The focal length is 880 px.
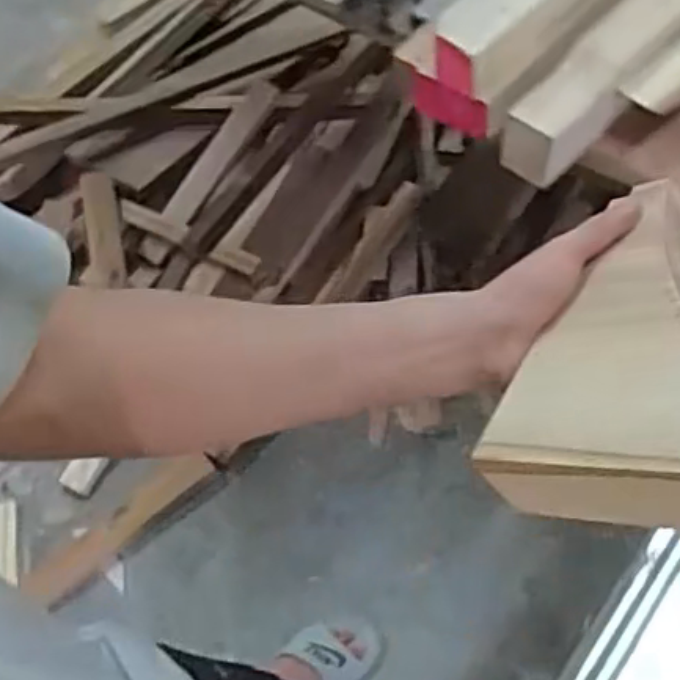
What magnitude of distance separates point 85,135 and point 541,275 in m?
1.551

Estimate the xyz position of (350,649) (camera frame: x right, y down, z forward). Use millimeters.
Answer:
(20, 478, 1367)

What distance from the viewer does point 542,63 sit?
82.9cm

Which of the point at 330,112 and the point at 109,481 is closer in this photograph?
the point at 109,481

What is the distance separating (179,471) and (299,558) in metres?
0.265

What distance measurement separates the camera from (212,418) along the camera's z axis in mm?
454

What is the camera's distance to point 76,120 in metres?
1.847

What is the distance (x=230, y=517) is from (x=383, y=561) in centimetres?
27.3

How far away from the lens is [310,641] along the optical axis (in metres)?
1.365

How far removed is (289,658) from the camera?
1.319m

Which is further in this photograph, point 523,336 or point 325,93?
point 325,93

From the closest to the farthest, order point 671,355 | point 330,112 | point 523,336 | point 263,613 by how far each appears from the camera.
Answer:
point 671,355
point 523,336
point 263,613
point 330,112

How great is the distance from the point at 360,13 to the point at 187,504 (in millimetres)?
898

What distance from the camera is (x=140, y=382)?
0.434 metres

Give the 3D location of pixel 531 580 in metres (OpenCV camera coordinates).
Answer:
(0.313, 0.390, 1.411)

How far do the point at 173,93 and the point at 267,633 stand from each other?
42.10 inches

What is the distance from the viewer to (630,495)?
0.389 metres

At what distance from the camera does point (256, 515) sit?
1.513 meters

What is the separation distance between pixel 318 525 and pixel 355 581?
0.114 m

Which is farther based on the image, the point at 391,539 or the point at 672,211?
the point at 391,539

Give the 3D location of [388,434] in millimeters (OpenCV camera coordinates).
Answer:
(91, 171, 1593)

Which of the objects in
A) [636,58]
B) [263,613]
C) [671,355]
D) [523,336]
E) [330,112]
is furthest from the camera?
[330,112]

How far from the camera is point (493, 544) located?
1.446 meters
